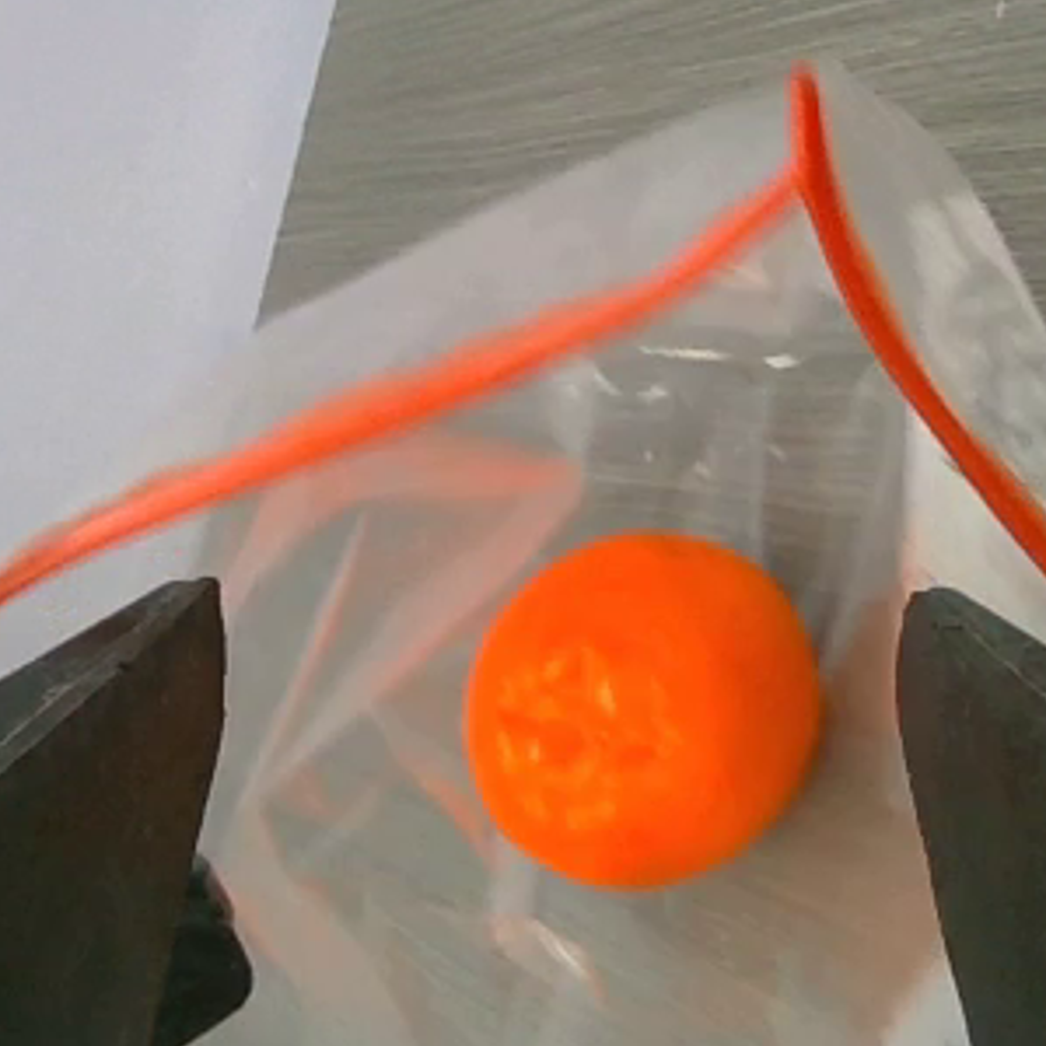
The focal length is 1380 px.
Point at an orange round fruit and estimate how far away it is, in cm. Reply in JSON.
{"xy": [645, 683], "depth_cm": 30.3}
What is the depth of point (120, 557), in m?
0.663
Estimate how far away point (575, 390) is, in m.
0.443
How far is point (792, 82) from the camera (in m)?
0.389
